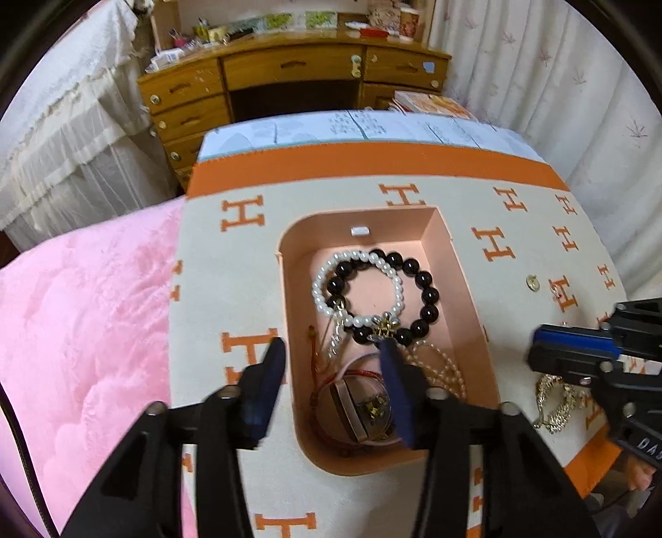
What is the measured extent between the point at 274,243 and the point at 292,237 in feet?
0.17

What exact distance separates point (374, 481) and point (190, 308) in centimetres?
20.3

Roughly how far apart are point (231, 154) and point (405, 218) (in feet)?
0.83

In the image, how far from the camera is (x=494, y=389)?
0.13 meters

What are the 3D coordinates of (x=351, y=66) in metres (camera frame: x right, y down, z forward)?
(0.079, -0.761, 0.662)

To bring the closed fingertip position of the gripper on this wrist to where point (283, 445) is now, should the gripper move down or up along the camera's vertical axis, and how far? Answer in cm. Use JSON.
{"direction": "down", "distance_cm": 8.2}

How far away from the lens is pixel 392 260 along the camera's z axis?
0.682 feet

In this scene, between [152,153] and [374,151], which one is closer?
[374,151]

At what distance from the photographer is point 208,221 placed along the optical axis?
0.24 m

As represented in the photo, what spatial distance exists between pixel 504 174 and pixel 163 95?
106.9cm

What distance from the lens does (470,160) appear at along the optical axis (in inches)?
12.26

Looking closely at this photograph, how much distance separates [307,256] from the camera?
0.21 meters

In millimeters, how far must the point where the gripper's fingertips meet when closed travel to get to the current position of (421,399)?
65

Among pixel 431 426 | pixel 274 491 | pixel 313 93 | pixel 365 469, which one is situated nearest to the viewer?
pixel 431 426

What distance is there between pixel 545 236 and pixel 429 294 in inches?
9.15

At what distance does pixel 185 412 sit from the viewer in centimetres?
6.6

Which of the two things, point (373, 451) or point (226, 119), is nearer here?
point (373, 451)

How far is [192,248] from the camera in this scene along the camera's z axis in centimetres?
22.6

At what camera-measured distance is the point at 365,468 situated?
0.377ft

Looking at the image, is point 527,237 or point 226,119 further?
point 226,119

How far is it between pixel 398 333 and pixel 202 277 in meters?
0.17

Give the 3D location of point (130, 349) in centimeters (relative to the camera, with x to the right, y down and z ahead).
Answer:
(-31.0, 10.6, 29.7)

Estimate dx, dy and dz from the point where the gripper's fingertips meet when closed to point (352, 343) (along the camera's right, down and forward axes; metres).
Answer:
(0.017, 0.012, 0.055)

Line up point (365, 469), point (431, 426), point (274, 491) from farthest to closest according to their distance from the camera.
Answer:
point (274, 491) > point (365, 469) > point (431, 426)

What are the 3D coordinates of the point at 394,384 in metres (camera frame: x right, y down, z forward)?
(0.025, 0.040, 0.090)

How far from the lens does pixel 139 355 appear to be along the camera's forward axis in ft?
0.96

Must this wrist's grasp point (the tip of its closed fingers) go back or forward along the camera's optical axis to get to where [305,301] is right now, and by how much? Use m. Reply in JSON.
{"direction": "forward", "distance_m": 0.068}
